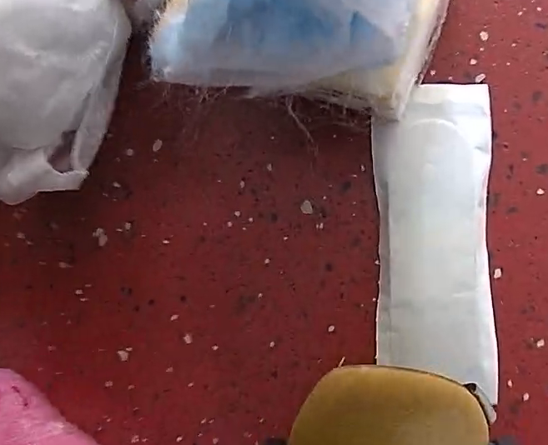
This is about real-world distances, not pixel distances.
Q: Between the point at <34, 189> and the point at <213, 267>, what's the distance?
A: 0.057 m
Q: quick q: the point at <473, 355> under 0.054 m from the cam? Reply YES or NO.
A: NO
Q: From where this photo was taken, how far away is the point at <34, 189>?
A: 0.132 m
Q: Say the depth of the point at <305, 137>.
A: 0.147 m
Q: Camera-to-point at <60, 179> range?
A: 0.130 m
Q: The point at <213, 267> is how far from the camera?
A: 0.149 m
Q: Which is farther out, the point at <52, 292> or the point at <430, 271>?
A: the point at <52, 292>
